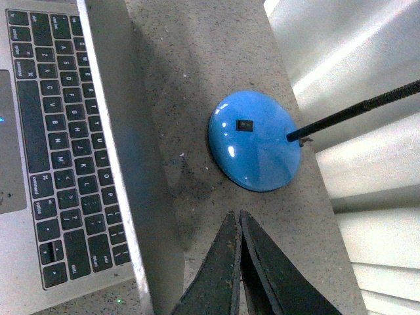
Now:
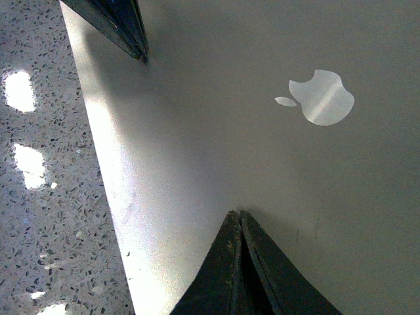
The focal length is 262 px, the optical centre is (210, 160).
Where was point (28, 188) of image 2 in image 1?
out of view
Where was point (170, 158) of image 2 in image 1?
out of view
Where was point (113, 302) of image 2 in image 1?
out of view
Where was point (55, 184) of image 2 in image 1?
out of view
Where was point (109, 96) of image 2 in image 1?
out of view
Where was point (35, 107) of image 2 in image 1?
out of view
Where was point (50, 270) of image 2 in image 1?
out of view
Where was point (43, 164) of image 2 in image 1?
out of view
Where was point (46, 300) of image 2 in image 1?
out of view
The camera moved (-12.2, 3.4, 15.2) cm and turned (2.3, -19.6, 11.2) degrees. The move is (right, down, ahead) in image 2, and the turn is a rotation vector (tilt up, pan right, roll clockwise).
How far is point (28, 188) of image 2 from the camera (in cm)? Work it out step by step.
In image 1: out of view, so can't triangulate
Depth by eye: about 12.2 cm
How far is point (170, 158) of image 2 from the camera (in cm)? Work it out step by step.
In image 1: out of view, so can't triangulate
Depth by eye: about 11.3 cm
